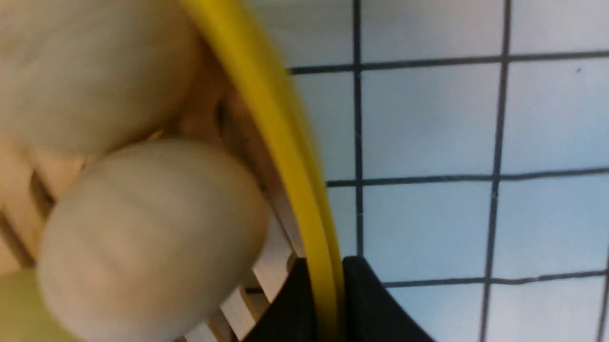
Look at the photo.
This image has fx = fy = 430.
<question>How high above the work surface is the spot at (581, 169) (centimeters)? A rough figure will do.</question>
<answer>0 cm.</answer>
